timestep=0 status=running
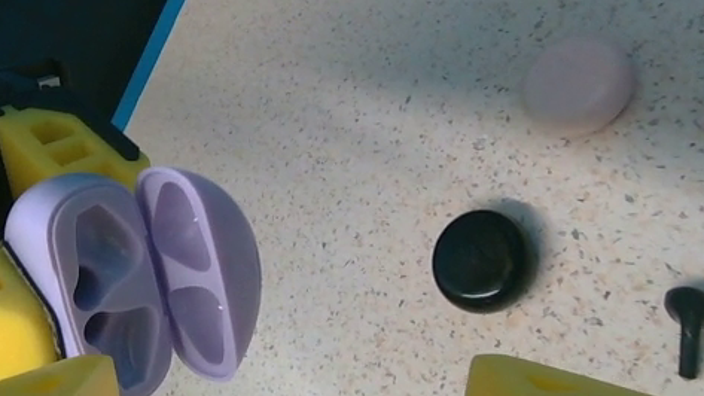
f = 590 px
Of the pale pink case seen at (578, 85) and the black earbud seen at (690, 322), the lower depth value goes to the black earbud.
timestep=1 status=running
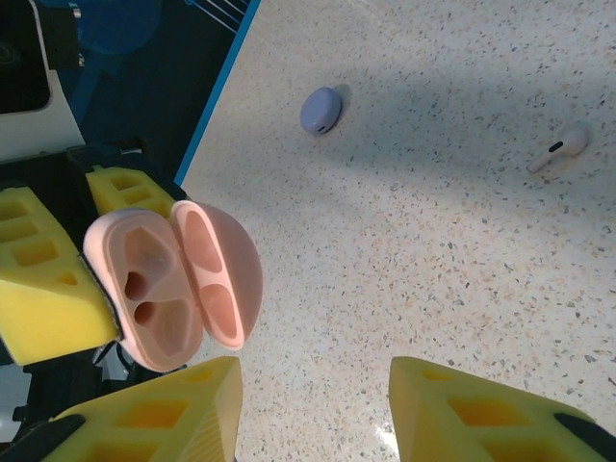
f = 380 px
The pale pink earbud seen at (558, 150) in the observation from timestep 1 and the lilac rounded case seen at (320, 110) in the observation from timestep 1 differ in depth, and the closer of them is the pale pink earbud.
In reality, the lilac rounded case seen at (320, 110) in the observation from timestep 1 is 2.0in wide.
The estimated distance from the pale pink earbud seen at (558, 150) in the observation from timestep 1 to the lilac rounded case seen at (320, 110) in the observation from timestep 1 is 8.9in.
